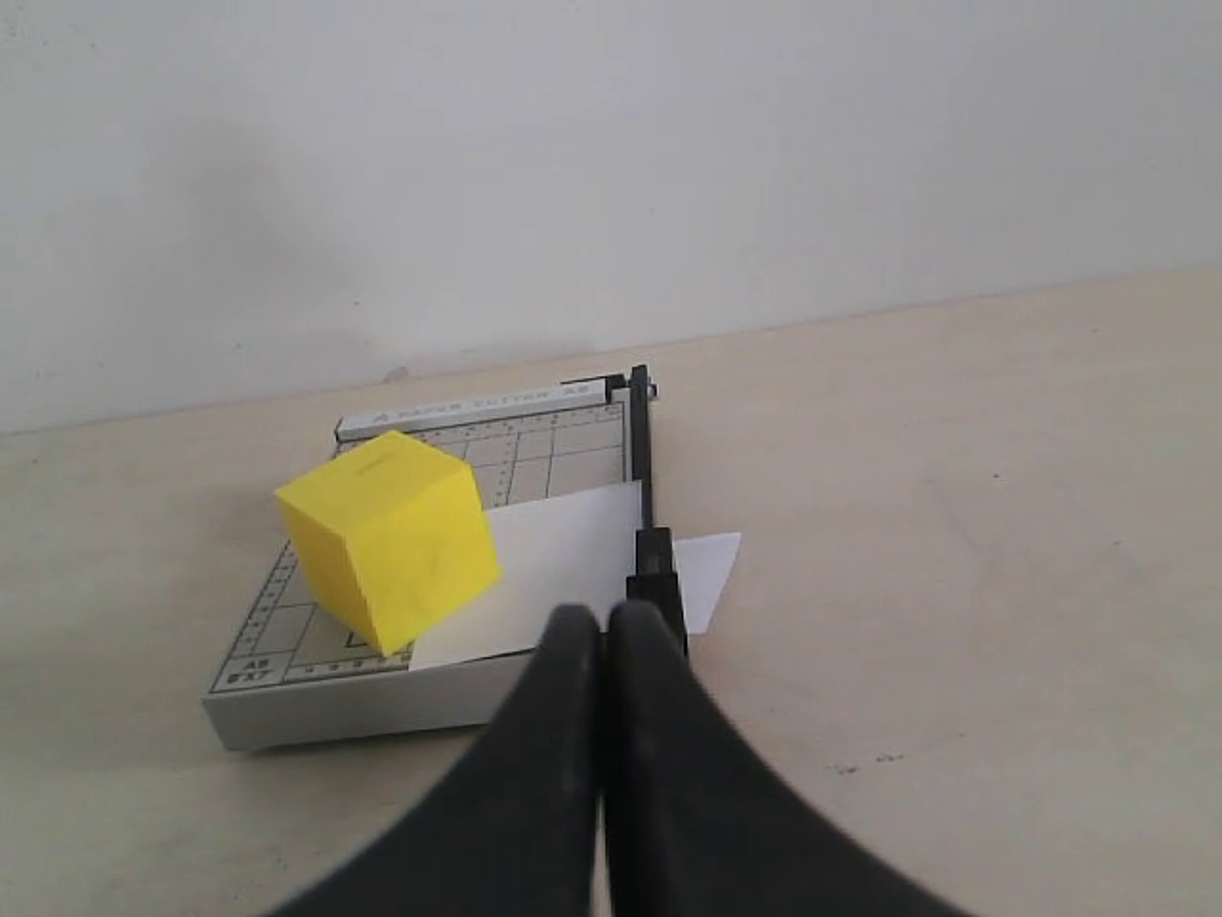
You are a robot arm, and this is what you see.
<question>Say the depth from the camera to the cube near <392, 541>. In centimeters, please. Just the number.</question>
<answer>37.1</answer>
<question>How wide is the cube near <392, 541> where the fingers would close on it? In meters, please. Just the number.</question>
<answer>0.085</answer>
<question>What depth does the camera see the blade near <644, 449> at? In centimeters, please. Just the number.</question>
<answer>48.6</answer>
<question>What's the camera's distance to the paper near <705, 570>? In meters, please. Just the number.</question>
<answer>0.461</answer>
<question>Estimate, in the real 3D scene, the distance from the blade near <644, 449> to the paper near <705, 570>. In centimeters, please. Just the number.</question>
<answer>7.0</answer>
